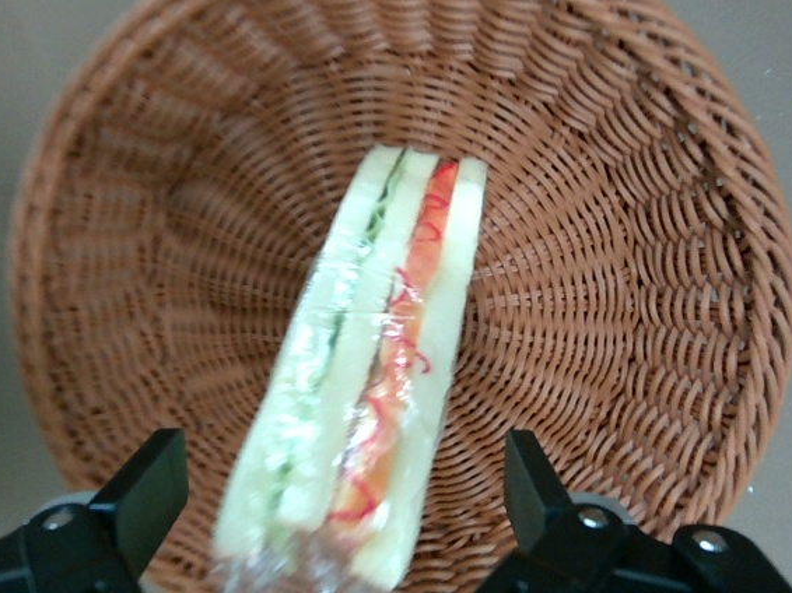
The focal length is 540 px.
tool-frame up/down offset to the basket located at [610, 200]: up by 6.8 centimetres
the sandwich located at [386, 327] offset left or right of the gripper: right by 1.1 centimetres
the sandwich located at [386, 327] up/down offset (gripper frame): up by 3.2 centimetres
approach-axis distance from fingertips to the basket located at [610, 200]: 7.6 centimetres
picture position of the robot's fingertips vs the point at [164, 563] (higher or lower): higher
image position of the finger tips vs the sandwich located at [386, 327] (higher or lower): lower
